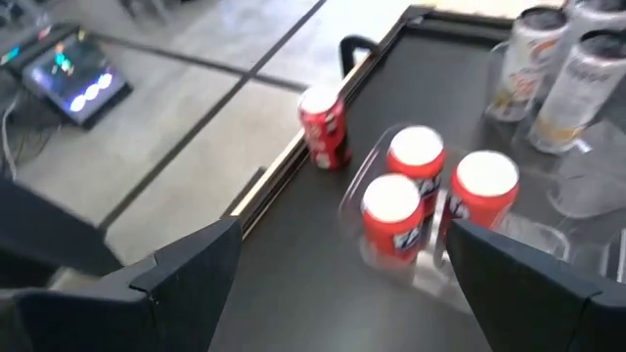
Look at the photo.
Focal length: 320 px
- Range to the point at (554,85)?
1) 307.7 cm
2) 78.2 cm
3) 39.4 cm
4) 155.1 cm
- 3
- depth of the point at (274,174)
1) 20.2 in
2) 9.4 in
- 1
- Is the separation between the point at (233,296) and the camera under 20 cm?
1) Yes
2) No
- 2
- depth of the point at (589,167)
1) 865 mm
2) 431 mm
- 2
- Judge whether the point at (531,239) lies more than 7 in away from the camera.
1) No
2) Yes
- 2
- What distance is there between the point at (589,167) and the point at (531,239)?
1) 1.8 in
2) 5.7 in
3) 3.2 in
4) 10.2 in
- 2
